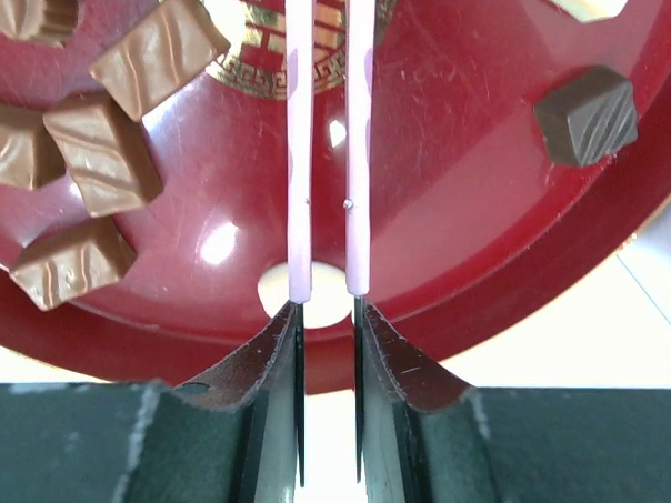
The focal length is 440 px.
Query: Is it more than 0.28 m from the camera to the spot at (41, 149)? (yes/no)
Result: No
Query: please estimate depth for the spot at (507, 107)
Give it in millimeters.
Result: 154 mm
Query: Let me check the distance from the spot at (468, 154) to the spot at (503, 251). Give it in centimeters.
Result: 4.9 cm
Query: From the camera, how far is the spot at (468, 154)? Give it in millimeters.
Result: 162 mm
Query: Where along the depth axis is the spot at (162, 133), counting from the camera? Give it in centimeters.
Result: 14.0 cm
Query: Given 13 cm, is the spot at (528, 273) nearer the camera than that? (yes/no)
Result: No
